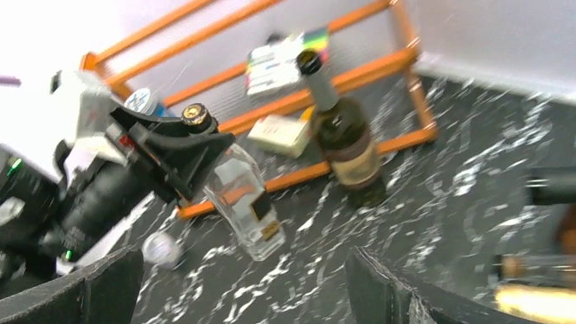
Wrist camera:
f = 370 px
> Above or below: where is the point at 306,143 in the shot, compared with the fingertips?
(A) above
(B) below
A
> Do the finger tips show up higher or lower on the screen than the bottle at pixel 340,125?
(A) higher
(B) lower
B
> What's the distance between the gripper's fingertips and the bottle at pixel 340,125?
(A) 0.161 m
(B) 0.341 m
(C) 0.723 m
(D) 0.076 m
B
